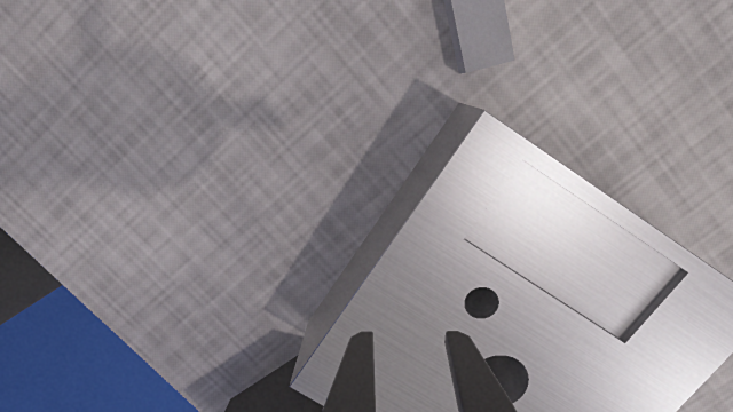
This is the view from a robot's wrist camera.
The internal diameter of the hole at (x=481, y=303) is 18 millimetres.
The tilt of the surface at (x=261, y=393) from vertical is 0°.
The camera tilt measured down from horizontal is 75°.
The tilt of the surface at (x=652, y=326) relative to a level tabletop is 0°.
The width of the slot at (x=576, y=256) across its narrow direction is 47 millimetres.
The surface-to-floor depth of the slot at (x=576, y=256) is 5 millimetres.
